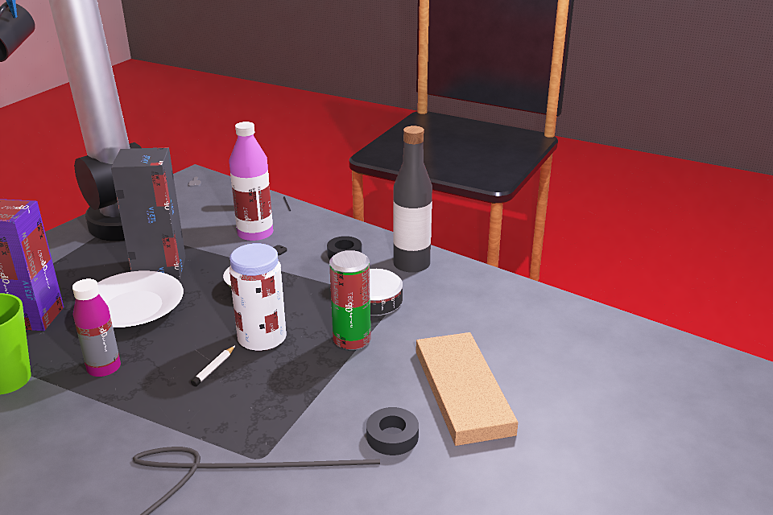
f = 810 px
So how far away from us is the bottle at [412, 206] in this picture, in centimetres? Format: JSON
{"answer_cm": 123.0}
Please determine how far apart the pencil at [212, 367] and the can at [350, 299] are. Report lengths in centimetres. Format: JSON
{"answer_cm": 20.5}
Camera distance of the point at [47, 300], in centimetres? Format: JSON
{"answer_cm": 115.9}
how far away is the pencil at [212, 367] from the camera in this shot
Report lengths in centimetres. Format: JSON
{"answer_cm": 107.1}
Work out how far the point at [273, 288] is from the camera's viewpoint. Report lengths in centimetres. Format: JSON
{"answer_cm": 106.9}
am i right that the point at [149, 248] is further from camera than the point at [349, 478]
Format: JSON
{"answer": true}
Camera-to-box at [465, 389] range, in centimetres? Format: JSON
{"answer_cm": 100.8}
